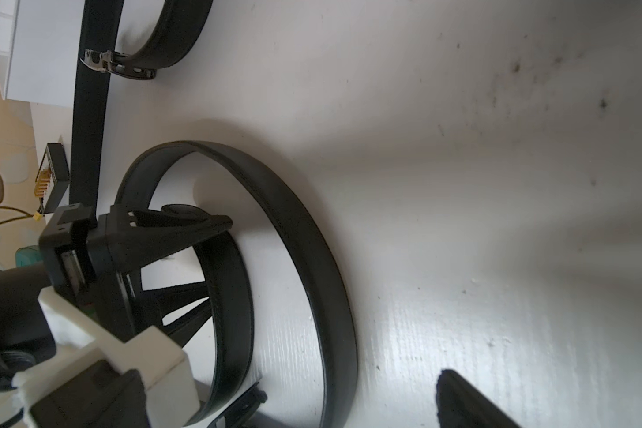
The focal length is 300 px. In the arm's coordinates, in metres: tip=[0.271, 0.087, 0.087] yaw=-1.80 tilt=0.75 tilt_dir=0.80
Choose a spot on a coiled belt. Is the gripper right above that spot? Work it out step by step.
Coiled belt: pixel (336, 313)
Going straight down, the gripper lands at: (381, 309)
Gap right in the picture ≈ -0.020 m
Gap up in the picture ≈ -0.004 m
Picture right, in the arm's axes = (cos(yaw), sin(yaw)) = (cos(-1.80), sin(-1.80)) = (-0.227, -0.974)
Picture up, in the arm's axes = (-sin(yaw), cos(yaw)) = (0.974, -0.227)
Move = gap right · picture right + gap up · picture up = -0.020 · (-0.227, -0.974) + (-0.004) · (0.974, -0.227) = (0.001, 0.020) m
New position = tip + move = (0.271, 0.087) + (0.001, 0.020) = (0.272, 0.107) m
Length of the move = √(0.001² + 0.020²) = 0.02002 m
Lined up (within 0.02 m)? 0.02002 ≥ 0.02, so no
